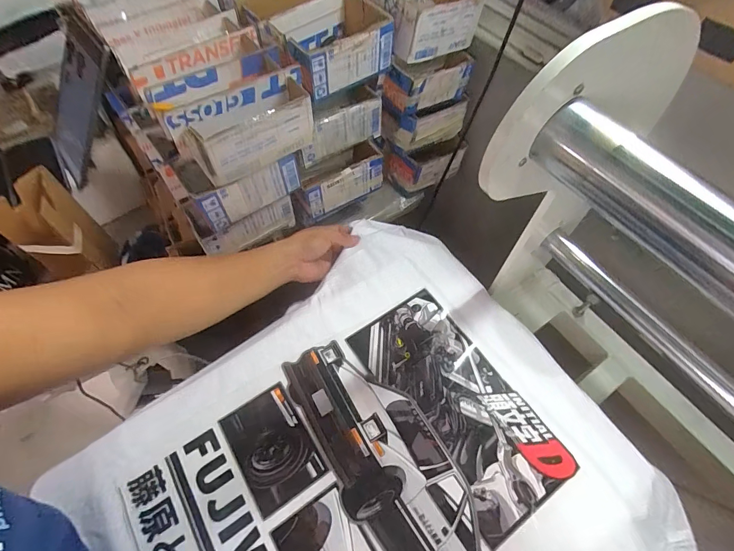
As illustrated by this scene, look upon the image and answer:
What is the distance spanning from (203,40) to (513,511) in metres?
0.729

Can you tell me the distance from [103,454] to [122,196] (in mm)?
537

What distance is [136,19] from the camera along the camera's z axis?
22.15 inches

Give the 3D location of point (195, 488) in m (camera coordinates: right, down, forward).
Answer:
(-0.191, 0.237, 0.418)

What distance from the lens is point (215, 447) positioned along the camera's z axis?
0.440 m

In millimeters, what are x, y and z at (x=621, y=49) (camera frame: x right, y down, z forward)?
(169, -150, 248)

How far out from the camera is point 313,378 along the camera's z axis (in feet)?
1.579

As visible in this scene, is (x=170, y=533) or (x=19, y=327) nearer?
(x=19, y=327)

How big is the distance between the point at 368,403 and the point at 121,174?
663 millimetres

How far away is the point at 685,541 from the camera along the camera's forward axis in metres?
0.449

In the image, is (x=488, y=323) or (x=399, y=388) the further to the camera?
(x=488, y=323)

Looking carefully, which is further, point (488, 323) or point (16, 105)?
point (16, 105)

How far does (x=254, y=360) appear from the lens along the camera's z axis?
0.490m

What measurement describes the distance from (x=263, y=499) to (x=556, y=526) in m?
0.319

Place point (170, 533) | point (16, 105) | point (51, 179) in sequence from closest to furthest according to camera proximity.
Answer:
point (170, 533) < point (51, 179) < point (16, 105)

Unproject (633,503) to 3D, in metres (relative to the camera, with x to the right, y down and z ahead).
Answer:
(0.301, 0.257, 0.424)

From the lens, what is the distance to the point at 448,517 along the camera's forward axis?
407 mm

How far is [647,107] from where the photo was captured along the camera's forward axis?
379 millimetres

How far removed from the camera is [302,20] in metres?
0.594

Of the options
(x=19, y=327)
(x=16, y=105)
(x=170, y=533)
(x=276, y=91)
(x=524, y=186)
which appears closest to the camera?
(x=19, y=327)

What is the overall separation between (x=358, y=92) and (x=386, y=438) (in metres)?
0.534

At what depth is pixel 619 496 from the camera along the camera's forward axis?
425mm

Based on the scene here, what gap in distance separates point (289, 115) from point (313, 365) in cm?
32.3
